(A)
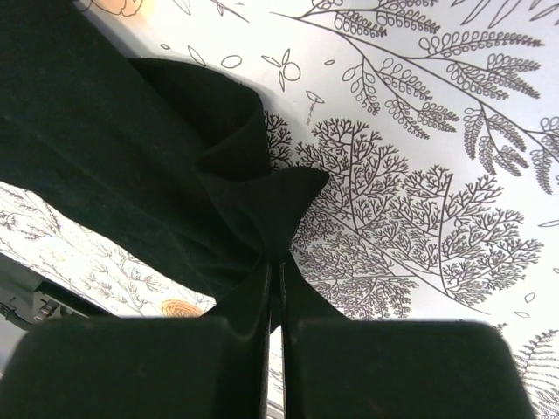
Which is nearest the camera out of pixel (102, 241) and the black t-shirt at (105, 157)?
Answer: black t-shirt at (105, 157)
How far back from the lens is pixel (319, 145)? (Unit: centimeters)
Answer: 12.2
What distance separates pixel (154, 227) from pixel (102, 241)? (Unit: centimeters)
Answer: 6.1
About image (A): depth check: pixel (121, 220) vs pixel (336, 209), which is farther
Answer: pixel (121, 220)
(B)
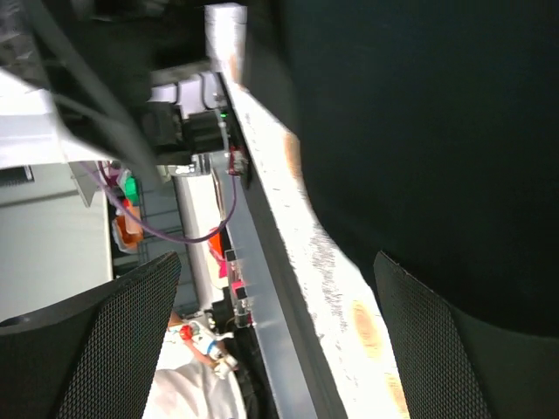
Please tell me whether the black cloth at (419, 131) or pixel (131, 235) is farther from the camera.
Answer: pixel (131, 235)
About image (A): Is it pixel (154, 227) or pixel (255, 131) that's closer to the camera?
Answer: pixel (255, 131)
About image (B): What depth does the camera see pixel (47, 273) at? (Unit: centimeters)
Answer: 256.8
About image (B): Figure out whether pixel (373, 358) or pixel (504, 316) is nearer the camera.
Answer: pixel (504, 316)
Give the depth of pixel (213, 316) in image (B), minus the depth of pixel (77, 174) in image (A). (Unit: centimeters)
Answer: 91.3
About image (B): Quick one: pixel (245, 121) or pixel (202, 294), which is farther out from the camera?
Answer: pixel (202, 294)
